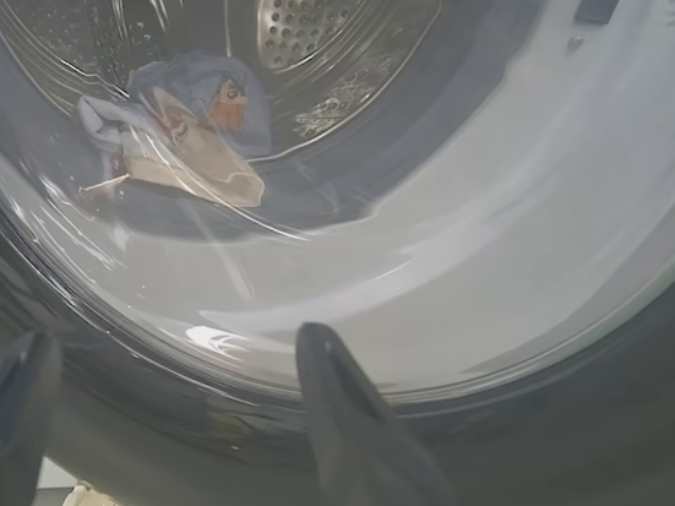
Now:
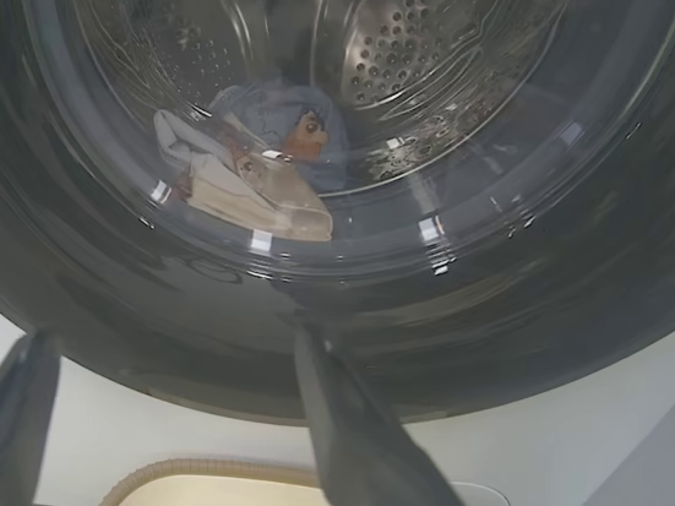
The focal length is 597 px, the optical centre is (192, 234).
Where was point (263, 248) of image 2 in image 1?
[201, 219]
